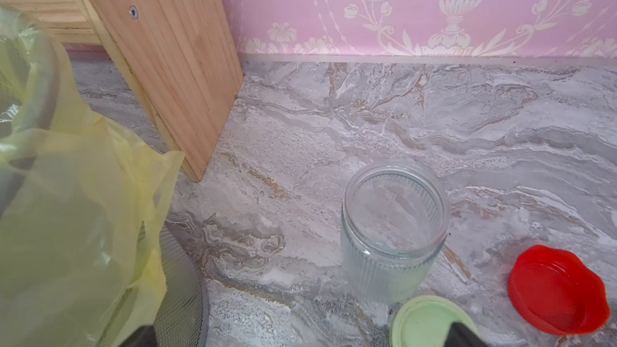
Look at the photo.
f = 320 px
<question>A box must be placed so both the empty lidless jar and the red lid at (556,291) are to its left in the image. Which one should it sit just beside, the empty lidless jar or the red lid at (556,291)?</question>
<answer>the red lid</answer>
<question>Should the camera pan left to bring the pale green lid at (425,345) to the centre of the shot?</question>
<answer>no</answer>
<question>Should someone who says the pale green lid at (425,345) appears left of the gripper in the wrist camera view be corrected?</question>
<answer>yes</answer>
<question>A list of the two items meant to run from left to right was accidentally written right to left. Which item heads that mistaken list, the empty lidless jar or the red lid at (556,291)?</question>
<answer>the red lid</answer>
